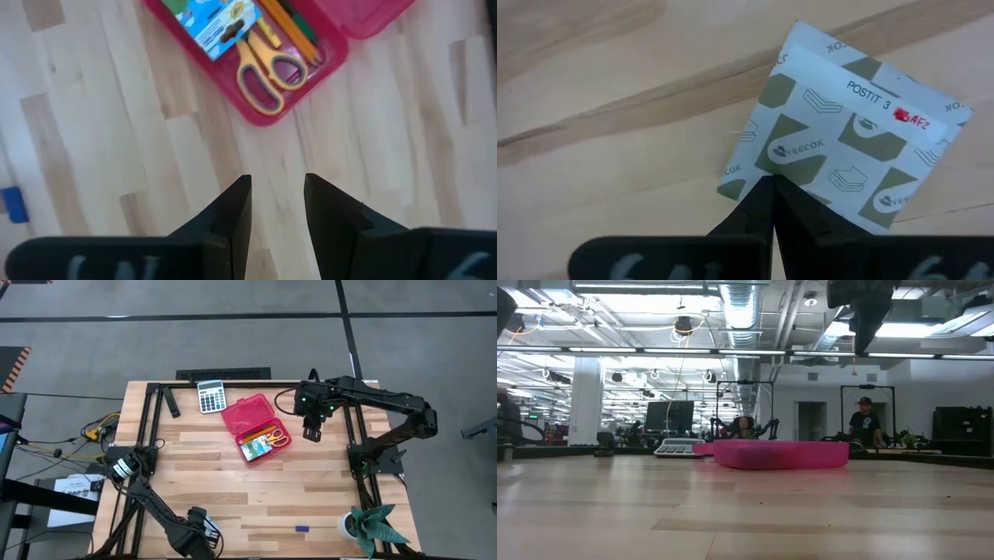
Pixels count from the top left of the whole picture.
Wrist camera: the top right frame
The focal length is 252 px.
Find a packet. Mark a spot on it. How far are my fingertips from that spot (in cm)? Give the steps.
Where the fingertips would meet: pixel (771, 186), depth ≈ 11.0 cm
Packet: pixel (850, 152), depth ≈ 10.5 cm
Ahead = object depth - fingertip depth = 10.5 - 11.0 = -0.5 cm
Right of the fingertips ≈ 3.3 cm
Down from the fingertips ≈ -1.5 cm
Total distance = √(ahead² + right² + down²) = √((-0.5)² + 3.3² + (-1.5)²) = 3.7 cm
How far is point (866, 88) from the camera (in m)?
0.096
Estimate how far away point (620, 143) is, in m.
0.111
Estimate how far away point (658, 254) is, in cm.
3.5
